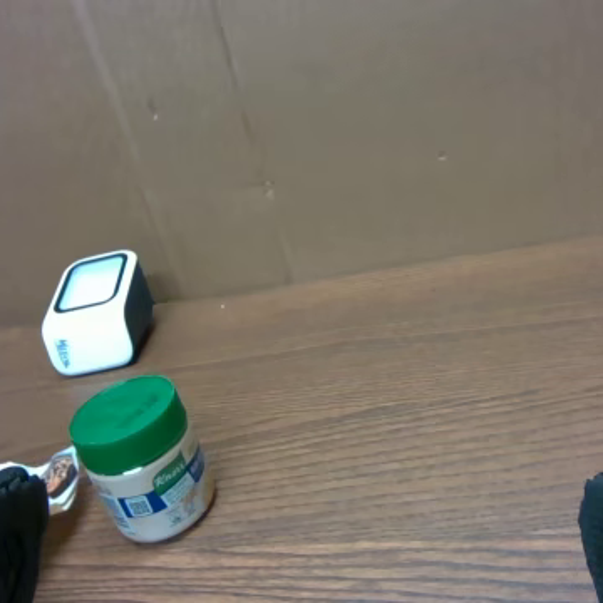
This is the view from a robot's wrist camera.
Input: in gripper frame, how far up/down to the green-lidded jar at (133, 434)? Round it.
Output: down: 5 inches
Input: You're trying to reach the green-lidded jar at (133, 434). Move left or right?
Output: left
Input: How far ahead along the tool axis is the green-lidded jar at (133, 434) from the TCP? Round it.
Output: around 7 inches
